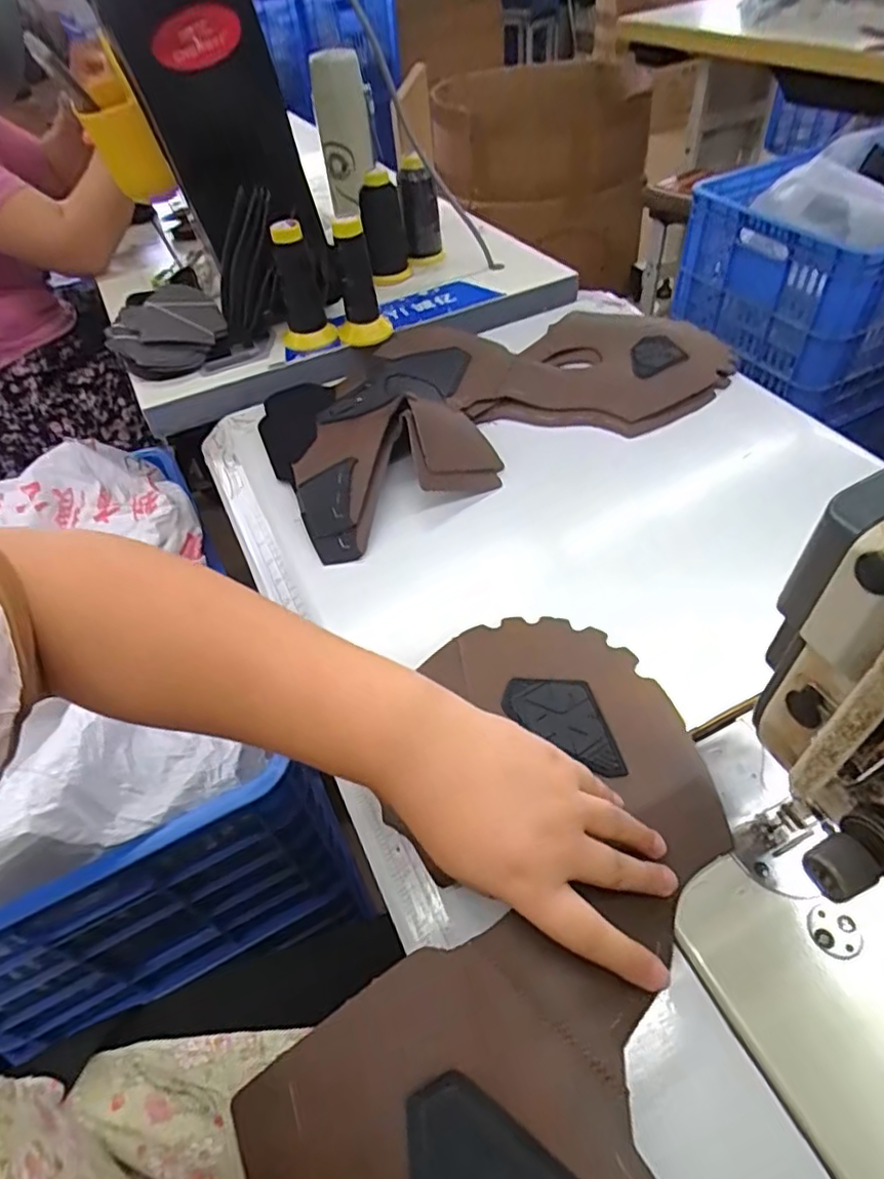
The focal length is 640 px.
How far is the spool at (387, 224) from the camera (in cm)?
80.9
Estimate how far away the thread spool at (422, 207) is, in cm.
83.5
